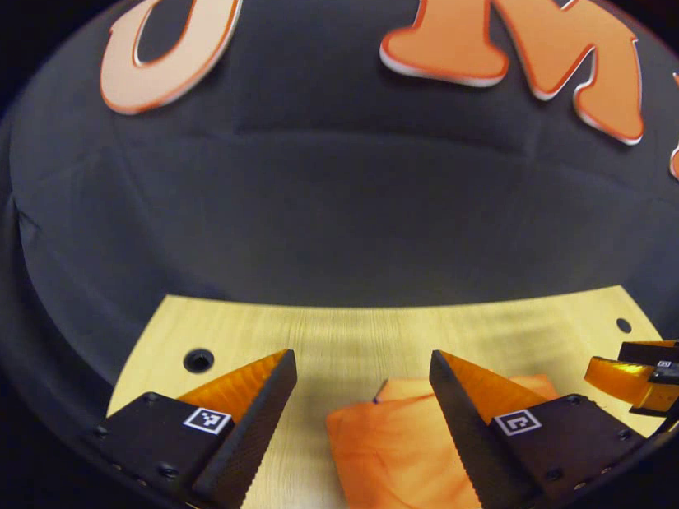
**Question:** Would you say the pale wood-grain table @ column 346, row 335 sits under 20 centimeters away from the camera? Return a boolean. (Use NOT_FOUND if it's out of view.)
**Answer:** false

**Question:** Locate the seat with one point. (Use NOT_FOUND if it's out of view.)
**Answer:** NOT_FOUND

